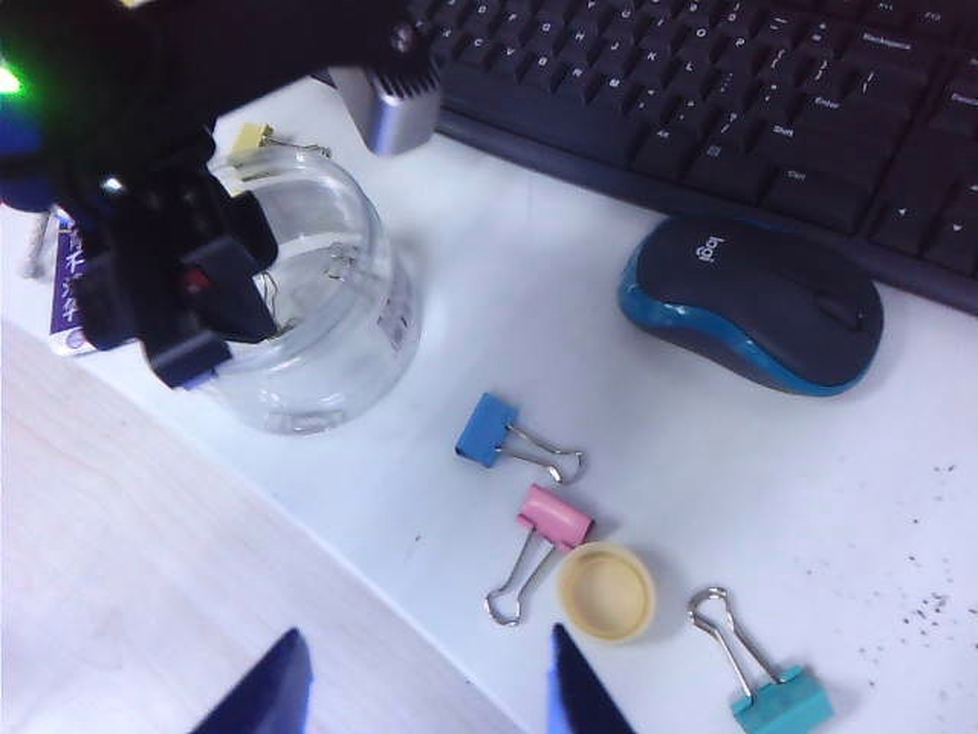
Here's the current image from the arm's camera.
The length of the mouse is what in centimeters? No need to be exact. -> 9 cm
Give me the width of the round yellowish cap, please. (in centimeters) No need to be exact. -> 3 cm
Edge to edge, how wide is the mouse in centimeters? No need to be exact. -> 5 cm
